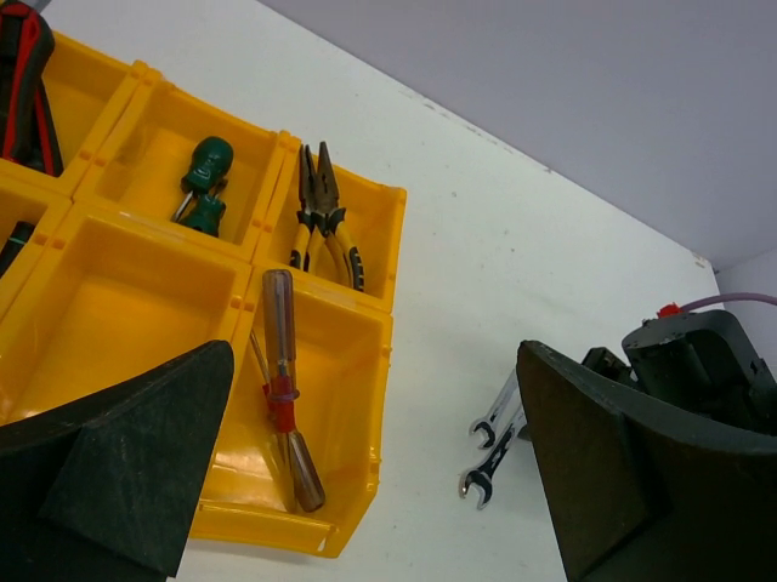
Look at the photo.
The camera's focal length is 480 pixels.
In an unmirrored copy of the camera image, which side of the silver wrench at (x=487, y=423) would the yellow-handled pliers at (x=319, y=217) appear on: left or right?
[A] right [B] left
[B]

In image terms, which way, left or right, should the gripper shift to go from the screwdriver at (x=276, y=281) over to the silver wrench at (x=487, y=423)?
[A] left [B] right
[B]

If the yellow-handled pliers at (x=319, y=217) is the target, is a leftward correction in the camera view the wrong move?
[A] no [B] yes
[A]

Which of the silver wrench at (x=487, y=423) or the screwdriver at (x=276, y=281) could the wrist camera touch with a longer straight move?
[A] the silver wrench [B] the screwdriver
[A]

